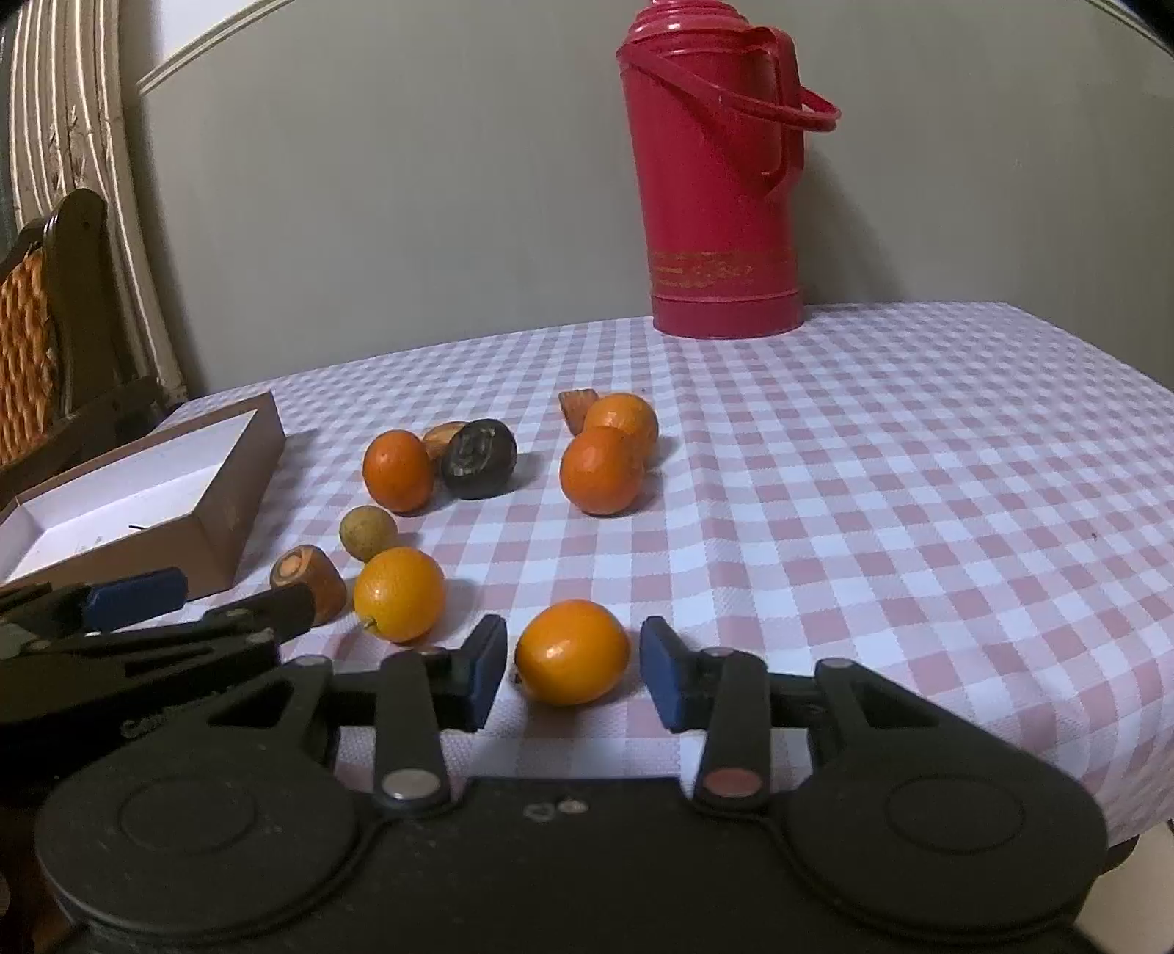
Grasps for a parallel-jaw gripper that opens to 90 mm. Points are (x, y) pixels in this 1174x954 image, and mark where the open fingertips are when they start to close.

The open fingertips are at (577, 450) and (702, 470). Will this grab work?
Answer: No

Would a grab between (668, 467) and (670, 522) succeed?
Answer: No

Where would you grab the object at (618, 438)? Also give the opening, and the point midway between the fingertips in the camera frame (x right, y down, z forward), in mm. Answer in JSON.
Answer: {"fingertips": [[543, 478], [678, 502]], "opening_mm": 68, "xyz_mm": [15, -3, 240]}

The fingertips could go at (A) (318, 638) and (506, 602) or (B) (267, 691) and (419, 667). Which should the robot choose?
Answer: A

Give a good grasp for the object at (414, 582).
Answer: [[336, 630], [486, 601]]

